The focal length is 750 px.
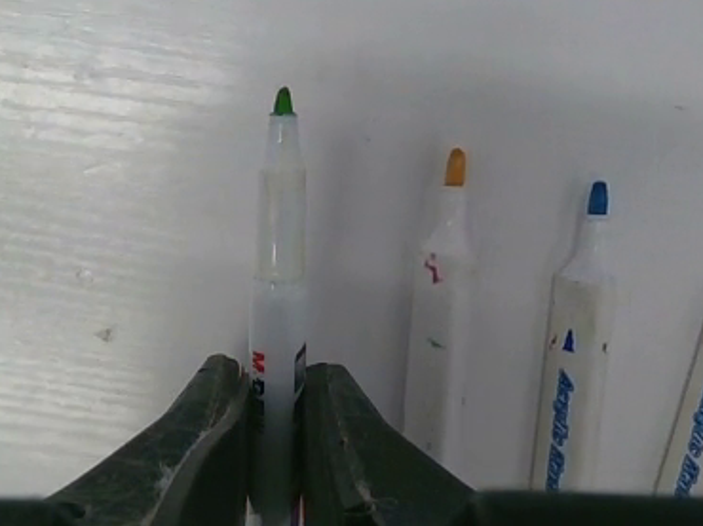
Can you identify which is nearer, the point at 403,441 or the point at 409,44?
the point at 403,441

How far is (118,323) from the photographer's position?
0.15 metres

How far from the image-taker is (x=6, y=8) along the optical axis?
0.464ft

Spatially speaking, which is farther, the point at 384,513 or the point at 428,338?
the point at 428,338

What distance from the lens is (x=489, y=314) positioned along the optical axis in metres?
0.16

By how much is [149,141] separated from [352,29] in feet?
0.15

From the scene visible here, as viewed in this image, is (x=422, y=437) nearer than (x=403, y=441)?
No

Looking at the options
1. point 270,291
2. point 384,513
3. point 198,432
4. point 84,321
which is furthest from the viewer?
point 84,321

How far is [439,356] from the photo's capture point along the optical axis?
15.9cm

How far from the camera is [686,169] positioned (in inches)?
6.50

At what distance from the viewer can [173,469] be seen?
0.09 m

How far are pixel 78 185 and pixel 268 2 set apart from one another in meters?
0.05

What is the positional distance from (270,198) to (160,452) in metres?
0.05

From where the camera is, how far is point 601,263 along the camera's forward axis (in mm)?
162

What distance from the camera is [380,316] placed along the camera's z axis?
16.1 cm

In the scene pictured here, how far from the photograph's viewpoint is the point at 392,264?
0.522 ft

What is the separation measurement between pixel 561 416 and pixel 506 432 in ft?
0.04

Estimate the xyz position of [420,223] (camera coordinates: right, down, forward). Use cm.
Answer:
(1.4, -0.8, 15.9)

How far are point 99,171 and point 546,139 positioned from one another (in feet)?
0.30

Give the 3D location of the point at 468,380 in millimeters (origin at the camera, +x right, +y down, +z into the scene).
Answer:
(25, 25, 162)

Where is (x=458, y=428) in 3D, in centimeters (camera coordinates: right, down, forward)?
(2.3, 3.6, 16.3)

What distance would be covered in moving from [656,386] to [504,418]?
0.114ft

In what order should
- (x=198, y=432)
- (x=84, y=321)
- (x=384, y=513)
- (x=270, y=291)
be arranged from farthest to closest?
(x=84, y=321), (x=270, y=291), (x=198, y=432), (x=384, y=513)
